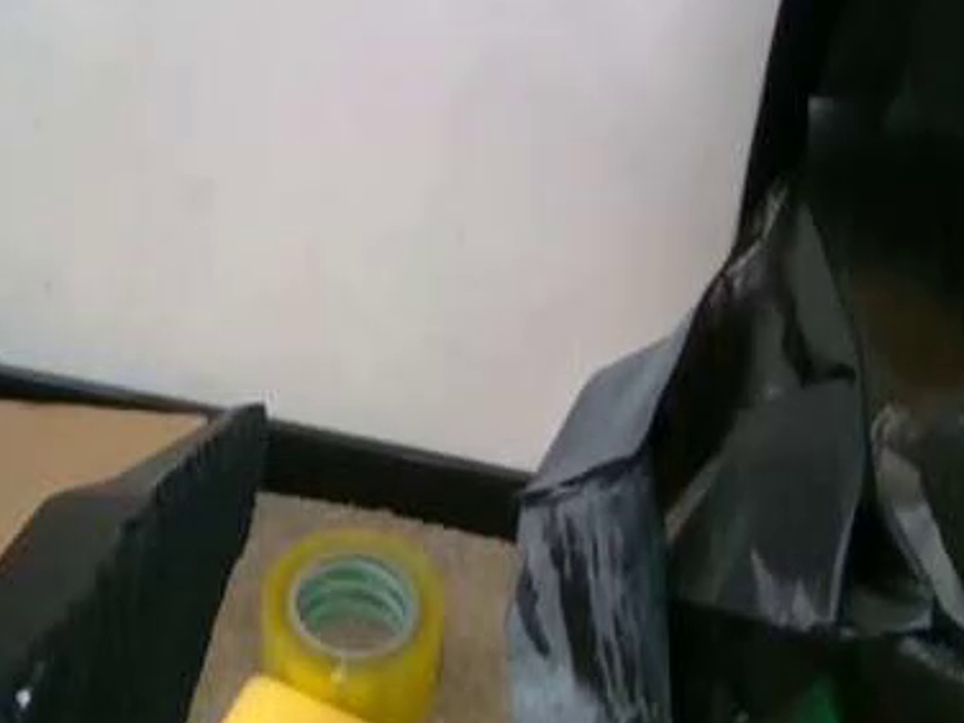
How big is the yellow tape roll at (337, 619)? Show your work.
True span ≈ 11.8 cm
Edges: (262, 601), (438, 645)
Span in pixels = sqrt((438 - 262)^2 + (645 - 601)^2) = 181 px
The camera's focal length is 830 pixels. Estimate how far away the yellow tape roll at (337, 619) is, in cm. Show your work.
Distance = focal length * true span / span in pixels = 830 * 11.8 / 181 = 54.1 cm
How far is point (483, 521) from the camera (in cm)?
68.8
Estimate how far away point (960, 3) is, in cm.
48.0
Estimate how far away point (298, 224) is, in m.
0.604
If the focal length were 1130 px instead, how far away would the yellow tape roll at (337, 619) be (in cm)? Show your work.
Distance = focal length * true span / span in pixels = 1130 * 11.8 / 181 = 73.7 cm
